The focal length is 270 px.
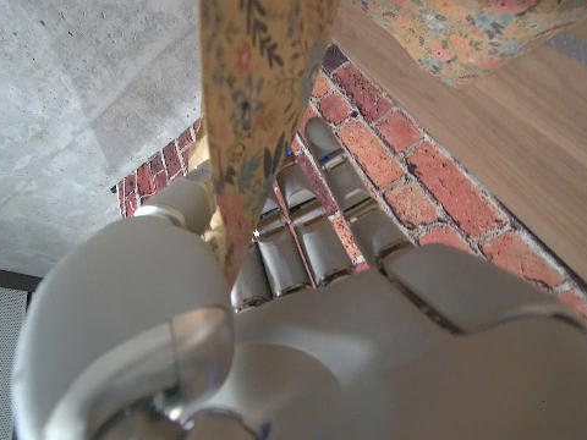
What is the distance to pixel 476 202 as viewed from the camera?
512 mm

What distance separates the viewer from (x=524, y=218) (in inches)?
18.47

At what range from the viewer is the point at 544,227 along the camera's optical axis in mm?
440

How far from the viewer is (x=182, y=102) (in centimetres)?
90.5

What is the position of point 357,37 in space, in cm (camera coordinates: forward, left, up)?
(62.1, -13.3, 36.2)

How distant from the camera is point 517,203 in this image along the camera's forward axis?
1.512 feet

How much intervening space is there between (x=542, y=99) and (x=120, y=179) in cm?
115.6

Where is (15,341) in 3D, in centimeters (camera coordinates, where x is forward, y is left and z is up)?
(95.5, 113.6, -45.7)

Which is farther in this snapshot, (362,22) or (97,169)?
(97,169)

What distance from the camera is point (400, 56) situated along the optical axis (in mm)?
518

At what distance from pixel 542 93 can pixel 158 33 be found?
2.759 ft

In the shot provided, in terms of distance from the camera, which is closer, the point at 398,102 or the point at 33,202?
the point at 398,102

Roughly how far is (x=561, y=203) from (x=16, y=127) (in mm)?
1224

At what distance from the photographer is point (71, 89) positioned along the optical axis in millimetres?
721

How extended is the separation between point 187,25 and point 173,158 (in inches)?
14.17

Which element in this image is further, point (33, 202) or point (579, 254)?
point (33, 202)

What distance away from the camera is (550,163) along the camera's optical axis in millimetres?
366

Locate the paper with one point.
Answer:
(257, 110)
